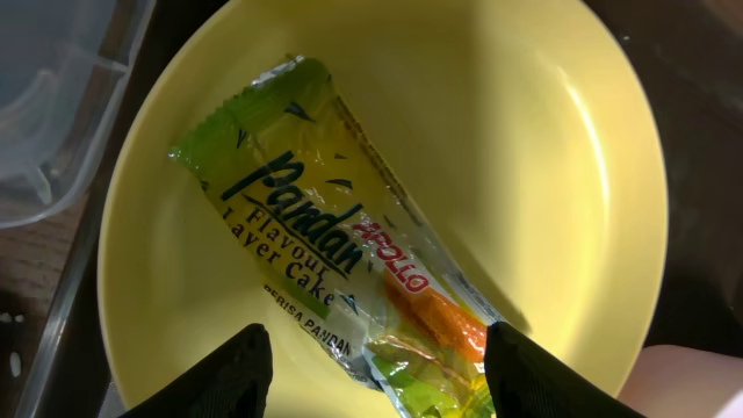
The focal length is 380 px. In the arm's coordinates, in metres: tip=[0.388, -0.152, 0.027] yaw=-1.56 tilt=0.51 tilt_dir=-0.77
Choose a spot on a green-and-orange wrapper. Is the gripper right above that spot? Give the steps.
Green-and-orange wrapper: pixel (347, 251)
Spot straight below the gripper: (348, 316)
Error right in the picture ≈ 0.000 m
Error up in the picture ≈ 0.019 m
Picture right, in the arm's axes = (cos(yaw), sin(yaw)) = (cos(-1.56), sin(-1.56)) = (0.011, -1.000)
Picture up, in the arm's axes = (-sin(yaw), cos(yaw)) = (1.000, 0.011)
Move = error right * picture right + error up * picture up = 0.000 * (0.011, -1.000) + 0.019 * (1.000, 0.011) = (0.019, 0.000) m
New position = tip + move = (0.388, -0.152) + (0.019, 0.000) = (0.407, -0.152) m
Length of the move = sqrt(0.019^2 + 0.000^2) = 0.019 m
Lined up (within 0.02 m)? 0.019 < 0.02, so yes
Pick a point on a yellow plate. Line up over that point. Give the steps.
Yellow plate: pixel (557, 174)
Spot straight below the gripper: (348, 316)
Error right in the picture ≈ 0.086 m
Error up in the picture ≈ 0.042 m
Picture right, in the arm's axes = (cos(yaw), sin(yaw)) = (cos(-1.56), sin(-1.56)) = (0.011, -1.000)
Picture up, in the arm's axes = (-sin(yaw), cos(yaw)) = (1.000, 0.011)
Move = error right * picture right + error up * picture up = 0.086 * (0.011, -1.000) + 0.042 * (1.000, 0.011) = (0.043, -0.086) m
New position = tip + move = (0.388, -0.152) + (0.043, -0.086) = (0.431, -0.238) m
Length of the move = sqrt(0.043^2 + (-0.086)^2) = 0.096 m
Lined up already (within 0.02 m)? 0.096 >= 0.02, so no
